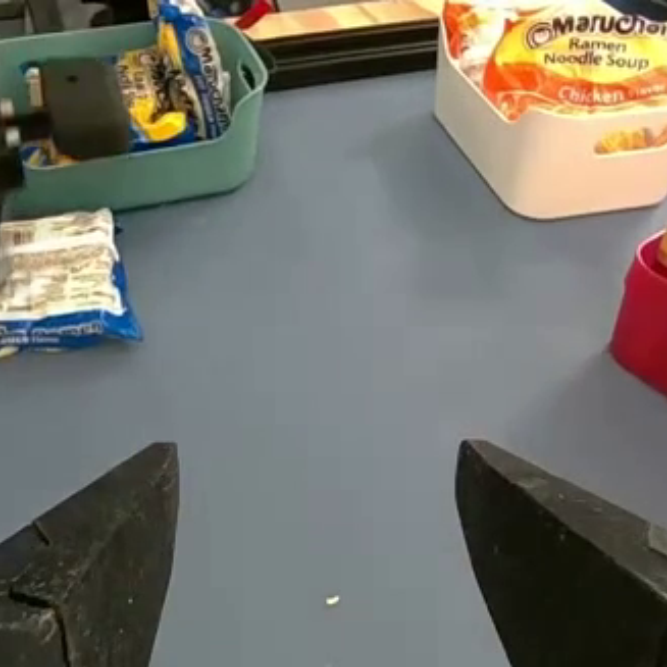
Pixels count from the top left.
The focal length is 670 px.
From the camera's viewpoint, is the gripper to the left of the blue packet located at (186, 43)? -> no
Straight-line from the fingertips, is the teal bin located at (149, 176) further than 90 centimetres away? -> no
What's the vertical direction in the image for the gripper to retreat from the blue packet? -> down
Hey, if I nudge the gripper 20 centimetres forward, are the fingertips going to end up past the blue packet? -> no
